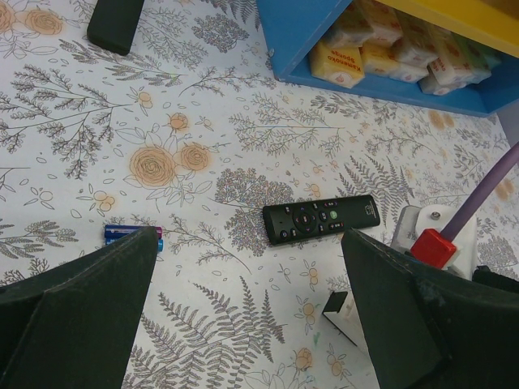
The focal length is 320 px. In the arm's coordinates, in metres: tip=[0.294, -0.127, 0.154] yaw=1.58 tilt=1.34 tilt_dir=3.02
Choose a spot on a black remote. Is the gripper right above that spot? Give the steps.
Black remote: pixel (294, 222)
Spot straight below the gripper: (171, 279)
Gap right in the picture ~ 0.111 m
Gap up in the picture ~ 0.062 m
Picture right, in the arm's axes = (cos(yaw), sin(yaw)) = (cos(1.58), sin(1.58)) = (-0.009, 1.000)
Picture up, in the arm's axes = (-sin(yaw), cos(yaw)) = (-1.000, -0.009)
Move = gap right * picture right + gap up * picture up = 0.111 * (-0.009, 1.000) + 0.062 * (-1.000, -0.009) = (-0.063, 0.110) m
Target = tip + move = (0.294, -0.127) + (-0.063, 0.110) = (0.231, -0.017) m
Length of the move = sqrt((-0.063)**2 + 0.110**2) = 0.127 m
Lined up (within 0.02 m)? 0.127 >= 0.02, so no
